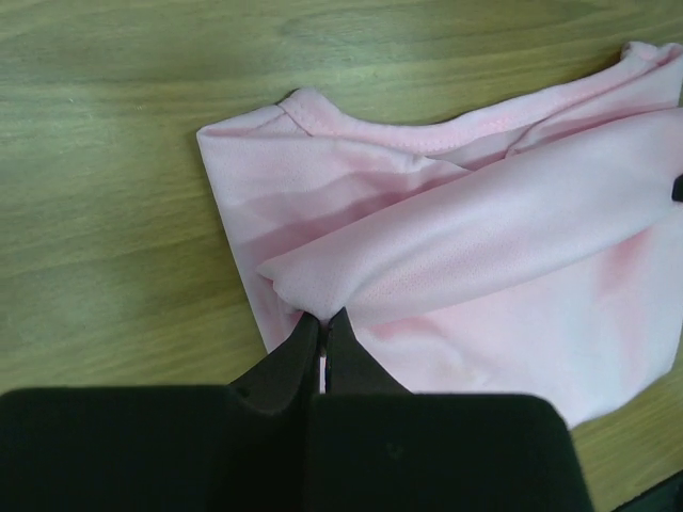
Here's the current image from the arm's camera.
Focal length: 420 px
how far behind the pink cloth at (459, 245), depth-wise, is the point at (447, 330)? 34 mm
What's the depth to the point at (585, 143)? 192 mm
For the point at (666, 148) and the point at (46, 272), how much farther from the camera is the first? 60 mm
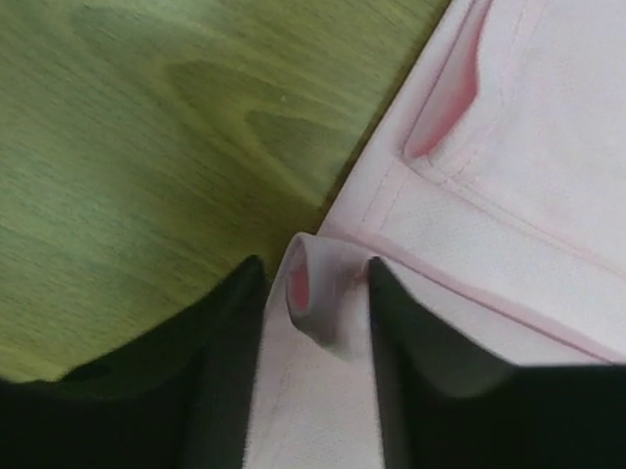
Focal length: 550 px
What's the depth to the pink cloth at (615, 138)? 167 mm
